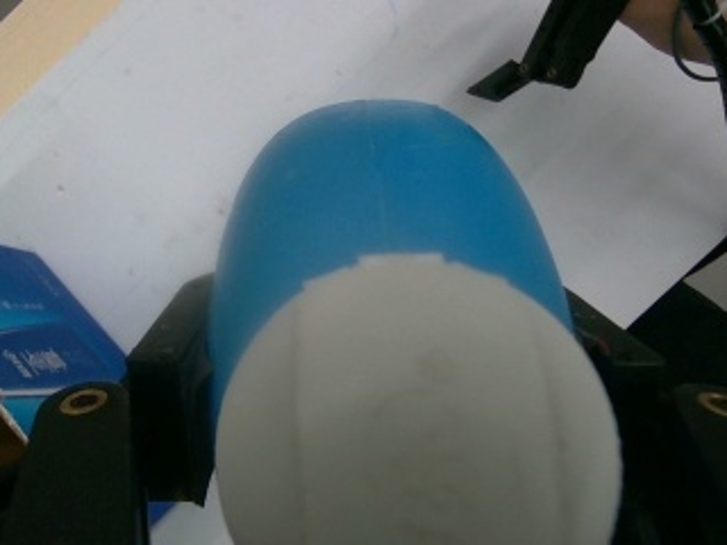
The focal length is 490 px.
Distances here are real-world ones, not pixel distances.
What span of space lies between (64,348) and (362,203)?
13.38 inches

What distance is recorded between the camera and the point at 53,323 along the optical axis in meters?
0.34

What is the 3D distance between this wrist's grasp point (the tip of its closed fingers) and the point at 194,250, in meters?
0.33

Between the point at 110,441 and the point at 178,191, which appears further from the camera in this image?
the point at 178,191

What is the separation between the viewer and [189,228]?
1.358ft

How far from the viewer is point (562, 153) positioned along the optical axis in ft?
1.37

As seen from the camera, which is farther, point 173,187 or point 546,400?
point 173,187

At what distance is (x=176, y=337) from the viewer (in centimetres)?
7.7

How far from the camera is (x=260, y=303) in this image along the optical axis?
0.238ft

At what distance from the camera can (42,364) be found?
0.29 metres

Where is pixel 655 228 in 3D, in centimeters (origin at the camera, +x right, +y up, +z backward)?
(23.2, 3.5, -41.3)

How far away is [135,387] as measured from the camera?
0.07 metres

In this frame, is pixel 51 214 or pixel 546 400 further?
pixel 51 214

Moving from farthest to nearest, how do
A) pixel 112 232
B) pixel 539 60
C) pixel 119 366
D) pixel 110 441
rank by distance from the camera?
1. pixel 112 232
2. pixel 119 366
3. pixel 539 60
4. pixel 110 441

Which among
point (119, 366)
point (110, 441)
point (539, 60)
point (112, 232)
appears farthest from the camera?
point (112, 232)

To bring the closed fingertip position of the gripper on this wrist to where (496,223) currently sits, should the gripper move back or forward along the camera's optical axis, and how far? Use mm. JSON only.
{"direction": "back", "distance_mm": 34}

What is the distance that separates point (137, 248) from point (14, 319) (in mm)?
123

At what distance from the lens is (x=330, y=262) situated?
6.9 cm

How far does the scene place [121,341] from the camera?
15.99 inches

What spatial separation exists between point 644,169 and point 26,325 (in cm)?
47.9

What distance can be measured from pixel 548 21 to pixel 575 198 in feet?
0.52

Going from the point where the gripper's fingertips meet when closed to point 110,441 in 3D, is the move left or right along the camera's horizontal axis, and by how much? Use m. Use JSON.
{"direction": "left", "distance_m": 0.031}

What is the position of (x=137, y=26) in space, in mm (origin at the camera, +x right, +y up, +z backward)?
(-205, 224, -429)

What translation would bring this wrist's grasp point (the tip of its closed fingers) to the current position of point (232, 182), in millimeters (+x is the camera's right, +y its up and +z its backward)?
(-113, 85, -303)

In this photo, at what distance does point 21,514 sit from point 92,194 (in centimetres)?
43.3

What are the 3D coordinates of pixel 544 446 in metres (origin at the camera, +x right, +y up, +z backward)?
(0.020, -0.020, -0.057)

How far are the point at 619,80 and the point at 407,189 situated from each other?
0.42 m
